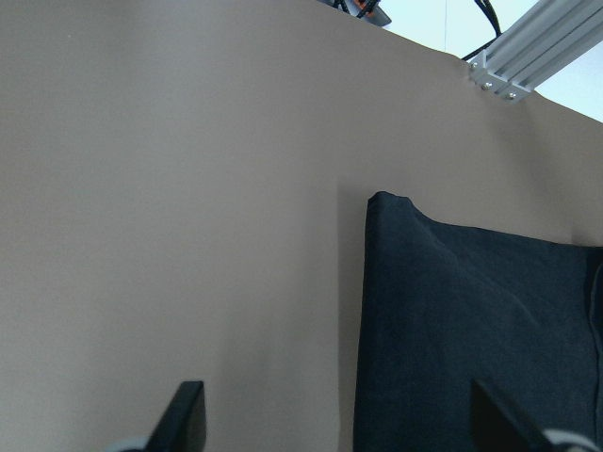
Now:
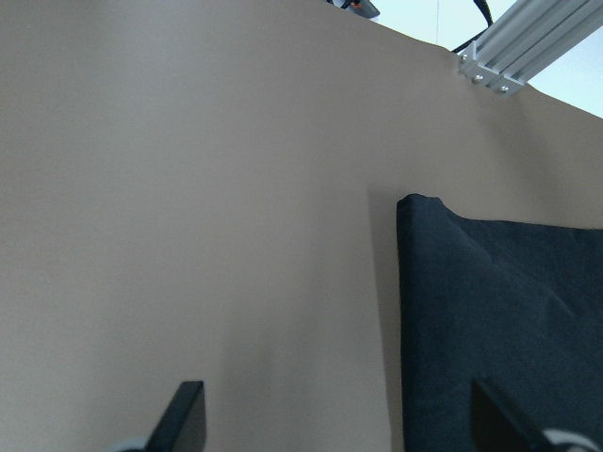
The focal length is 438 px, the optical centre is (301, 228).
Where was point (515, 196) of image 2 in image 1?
[523, 199]
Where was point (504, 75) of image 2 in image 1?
[512, 83]
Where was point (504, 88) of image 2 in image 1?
[512, 94]
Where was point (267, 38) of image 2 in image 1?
[286, 45]
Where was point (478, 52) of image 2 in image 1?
[488, 60]
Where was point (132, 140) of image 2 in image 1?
[160, 142]
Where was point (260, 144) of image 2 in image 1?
[280, 147]
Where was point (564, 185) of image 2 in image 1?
[570, 190]
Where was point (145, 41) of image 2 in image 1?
[172, 48]
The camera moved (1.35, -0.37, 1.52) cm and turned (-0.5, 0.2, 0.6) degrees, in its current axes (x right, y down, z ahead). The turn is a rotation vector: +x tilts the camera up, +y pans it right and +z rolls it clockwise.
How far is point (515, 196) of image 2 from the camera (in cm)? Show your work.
Same point in image 1: (523, 199)
Lens distortion: small
Corrected for the turn = (523, 199) rotated by (0.5, -0.2, -0.6) degrees = (521, 193)
Parallax in x = 521 - 515 = 6 px, too small to triangulate
Depth by eye ≈ 42.8 cm
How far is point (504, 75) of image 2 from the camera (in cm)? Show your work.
Same point in image 1: (512, 83)
Lens distortion: small
Corrected for the turn = (512, 83) rotated by (0.5, -0.2, -0.6) degrees = (509, 77)
Parallax in x = 509 - 504 = 5 px, too small to triangulate
Depth by eye ≈ 44.3 cm
